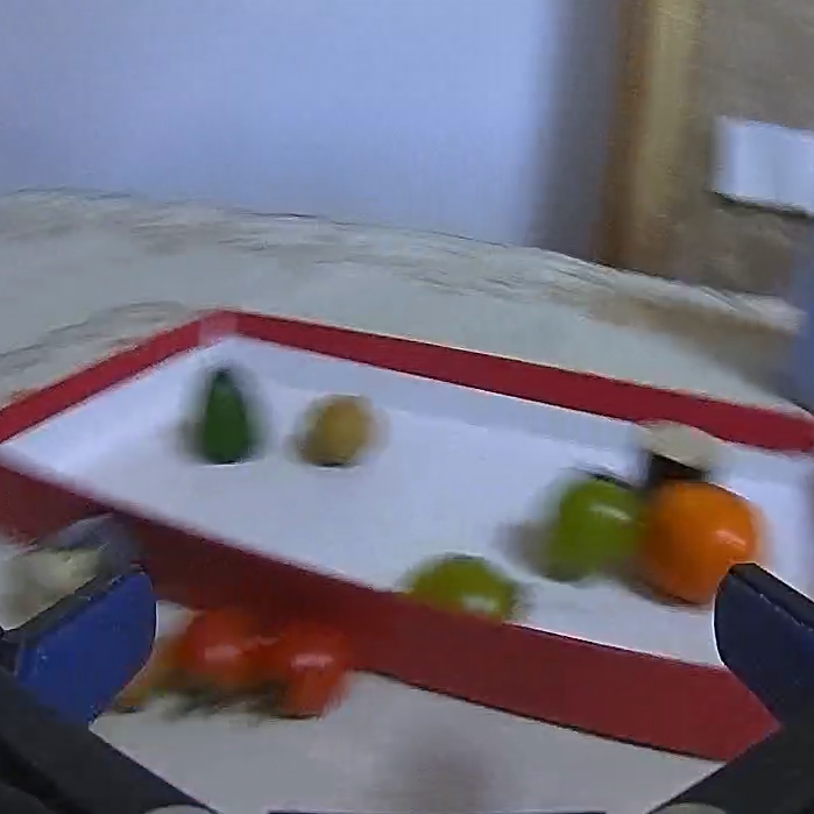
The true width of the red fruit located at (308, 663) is 2.2 centimeters.
